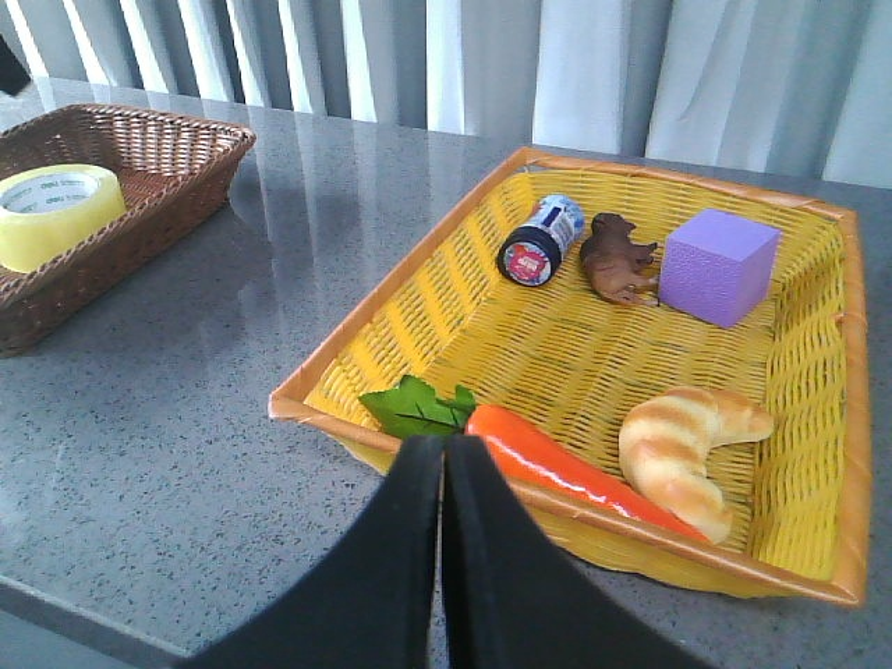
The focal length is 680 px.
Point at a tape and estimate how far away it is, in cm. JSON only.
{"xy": [53, 205], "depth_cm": 62.5}
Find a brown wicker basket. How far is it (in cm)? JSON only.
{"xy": [174, 160], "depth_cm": 73.1}
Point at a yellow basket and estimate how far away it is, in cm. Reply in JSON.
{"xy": [555, 354], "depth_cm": 50.6}
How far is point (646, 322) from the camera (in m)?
0.535
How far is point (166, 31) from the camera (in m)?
0.959
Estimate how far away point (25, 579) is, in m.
0.372
